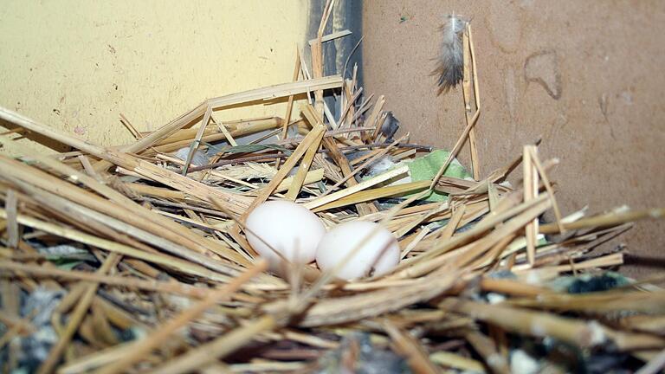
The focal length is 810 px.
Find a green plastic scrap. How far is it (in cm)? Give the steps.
Pixel: (433, 168)
Edges: (409, 170), (470, 174)
Apparent size = sqrt((470 - 409)^2 + (174 - 170)^2) = 61 px
Physical size: about 3.4 cm
Distance from the camera = focal length * physical size / apparent size = 810 * 3.4 / 61 = 45.1 cm
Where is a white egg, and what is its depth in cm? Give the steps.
Pixel: (366, 254)
Edges: (316, 250), (398, 249)
Apparent size = sqrt((398 - 316)^2 + (250 - 249)^2) = 82 px
Physical size: about 3.7 cm
Distance from the camera = focal length * physical size / apparent size = 810 * 3.7 / 82 = 36.5 cm
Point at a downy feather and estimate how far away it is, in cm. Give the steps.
Pixel: (450, 53)
Edges: (446, 91), (454, 14)
Apparent size = sqrt((454 - 446)^2 + (91 - 14)^2) = 77 px
Physical size: about 4.2 cm
Distance from the camera = focal length * physical size / apparent size = 810 * 4.2 / 77 = 44.2 cm
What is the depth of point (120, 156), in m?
0.41
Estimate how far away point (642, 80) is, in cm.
34.3
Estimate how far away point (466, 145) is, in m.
0.45
